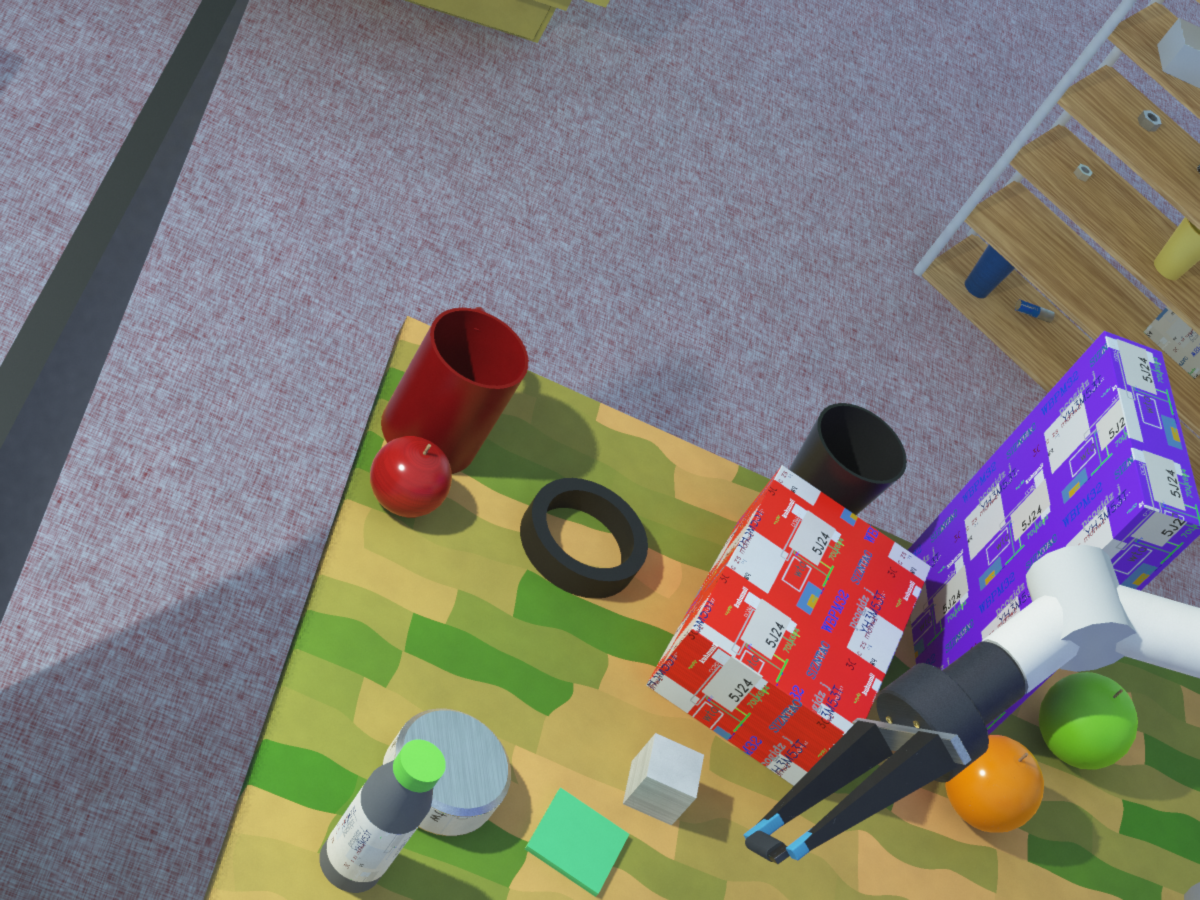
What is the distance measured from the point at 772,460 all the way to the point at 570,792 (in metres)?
1.67

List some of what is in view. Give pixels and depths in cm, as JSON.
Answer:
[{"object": "box", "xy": [1061, 495], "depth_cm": 156.3}, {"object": "bottle", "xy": [382, 818], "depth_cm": 126.8}]

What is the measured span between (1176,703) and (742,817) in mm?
508

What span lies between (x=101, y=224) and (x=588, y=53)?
96.78 inches

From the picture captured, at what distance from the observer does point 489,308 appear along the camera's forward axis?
302.8 cm

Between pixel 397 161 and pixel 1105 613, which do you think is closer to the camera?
pixel 1105 613

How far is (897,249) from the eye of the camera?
3.59m

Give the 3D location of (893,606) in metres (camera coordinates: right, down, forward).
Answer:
(0.233, 0.124, 1.612)

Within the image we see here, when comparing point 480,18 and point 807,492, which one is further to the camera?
point 480,18

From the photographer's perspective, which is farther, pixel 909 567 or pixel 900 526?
pixel 900 526

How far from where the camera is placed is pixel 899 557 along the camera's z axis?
1653 mm

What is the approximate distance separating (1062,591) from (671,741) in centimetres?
31.9

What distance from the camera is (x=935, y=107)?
12.982ft

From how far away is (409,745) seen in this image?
1258mm

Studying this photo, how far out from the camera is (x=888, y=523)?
10.207 feet

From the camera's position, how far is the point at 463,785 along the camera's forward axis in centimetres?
137.9

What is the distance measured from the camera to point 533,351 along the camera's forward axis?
301.0cm

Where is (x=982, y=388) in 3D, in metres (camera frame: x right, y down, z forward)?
(0.647, -0.104, 3.438)
